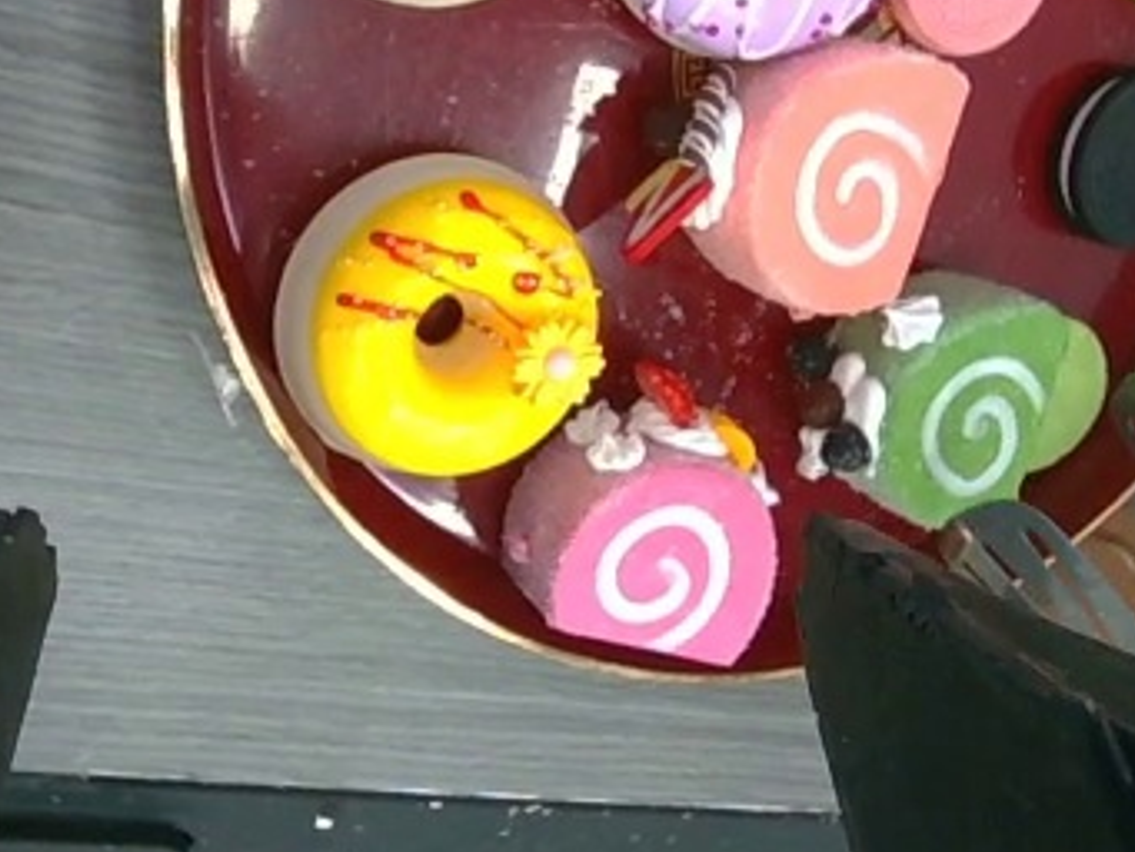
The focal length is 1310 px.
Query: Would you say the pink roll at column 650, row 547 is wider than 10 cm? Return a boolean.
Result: False
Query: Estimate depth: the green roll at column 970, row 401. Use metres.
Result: Somewhere near 0.305 m.
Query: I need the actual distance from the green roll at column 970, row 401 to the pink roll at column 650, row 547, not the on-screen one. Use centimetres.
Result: Close to 8.6 cm.
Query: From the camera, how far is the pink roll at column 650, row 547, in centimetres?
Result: Roughly 28.9 cm.
